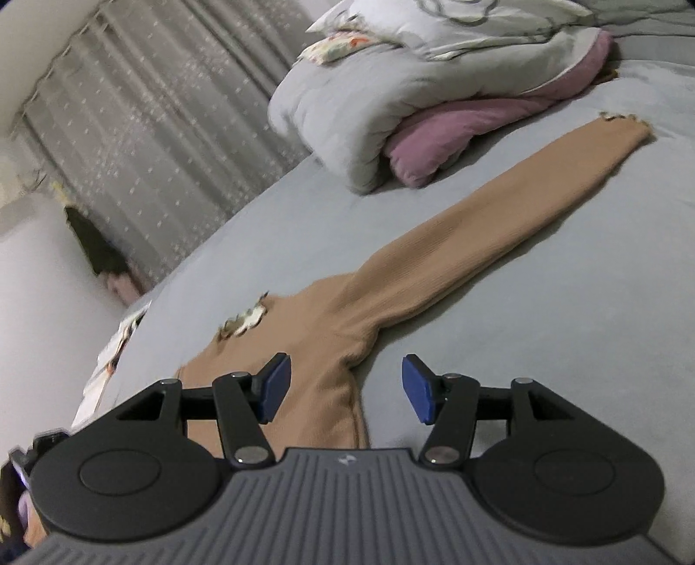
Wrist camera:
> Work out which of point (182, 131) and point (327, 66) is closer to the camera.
Point (327, 66).
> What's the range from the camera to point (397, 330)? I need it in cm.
~26.7 cm.
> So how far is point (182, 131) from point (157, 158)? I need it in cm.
~29.0 cm.
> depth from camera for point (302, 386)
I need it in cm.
~27.1 cm.
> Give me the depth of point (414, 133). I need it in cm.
~40.9 cm.
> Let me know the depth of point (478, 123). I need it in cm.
~37.7 cm.
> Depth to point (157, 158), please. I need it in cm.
~200.9 cm.
